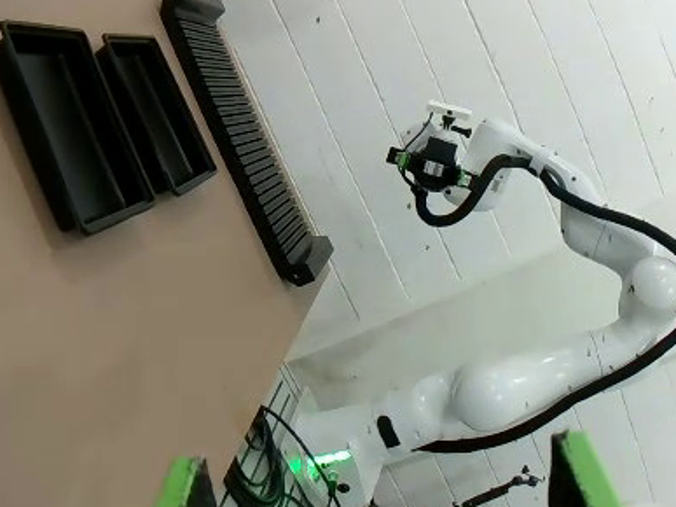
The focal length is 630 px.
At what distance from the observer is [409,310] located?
2.155m

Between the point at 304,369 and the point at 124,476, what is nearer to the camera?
the point at 124,476

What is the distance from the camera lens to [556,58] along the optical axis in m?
1.907

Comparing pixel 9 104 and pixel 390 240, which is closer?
pixel 9 104

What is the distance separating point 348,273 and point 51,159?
1752 mm

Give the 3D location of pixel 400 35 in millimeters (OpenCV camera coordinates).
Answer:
(197, -713, 1980)

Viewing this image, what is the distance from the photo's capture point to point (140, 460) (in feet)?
1.499

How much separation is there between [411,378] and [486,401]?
1239 millimetres

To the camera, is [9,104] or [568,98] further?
[568,98]

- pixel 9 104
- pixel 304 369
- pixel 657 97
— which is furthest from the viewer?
pixel 304 369

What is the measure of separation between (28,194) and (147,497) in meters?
0.247

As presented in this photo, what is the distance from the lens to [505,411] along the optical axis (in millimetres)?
954

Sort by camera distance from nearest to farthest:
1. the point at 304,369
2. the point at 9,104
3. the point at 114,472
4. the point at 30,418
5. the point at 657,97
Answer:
the point at 30,418 → the point at 114,472 → the point at 9,104 → the point at 657,97 → the point at 304,369

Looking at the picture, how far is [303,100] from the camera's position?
2085 millimetres

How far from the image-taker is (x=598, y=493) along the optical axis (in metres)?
0.104

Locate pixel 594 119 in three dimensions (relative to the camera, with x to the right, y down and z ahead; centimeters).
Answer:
(83.9, -44.6, 193.1)

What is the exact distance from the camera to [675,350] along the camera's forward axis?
206.0 cm

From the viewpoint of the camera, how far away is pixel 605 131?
1.934 metres

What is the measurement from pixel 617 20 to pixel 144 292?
185.7cm

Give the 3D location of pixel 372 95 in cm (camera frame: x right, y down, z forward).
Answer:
(11.0, -52.2, 204.0)

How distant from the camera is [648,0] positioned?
70.65 inches

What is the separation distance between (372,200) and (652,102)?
39.60 inches

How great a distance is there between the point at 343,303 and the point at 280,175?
1.219m
